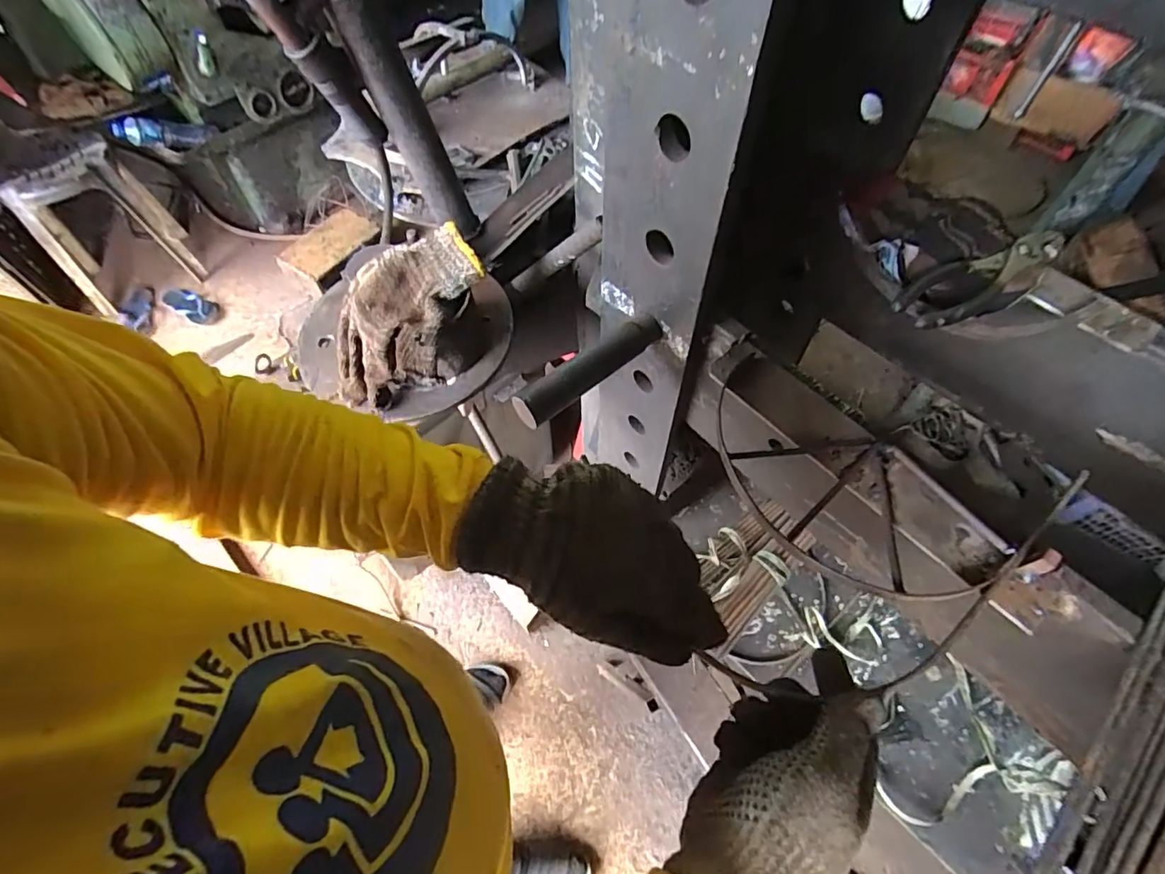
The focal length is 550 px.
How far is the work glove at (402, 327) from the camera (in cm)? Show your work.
Edge pixels: (450, 221), (375, 411)
Real size across the line of sight ≈ 21.3 cm
Apparent size = √((450 − 375)² + (411 − 221)²) = 204 px
Depth = focal length × real size / apparent size = 550 × 21.3 / 204 = 57.4 cm
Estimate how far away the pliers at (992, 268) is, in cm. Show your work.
Edge pixels: (892, 307), (1065, 242)
Real size across the line of sight ≈ 16.6 cm
Apparent size = √((1065 − 892)² + (307 − 242)²) = 185 px
Depth = focal length × real size / apparent size = 550 × 16.6 / 185 = 49.4 cm
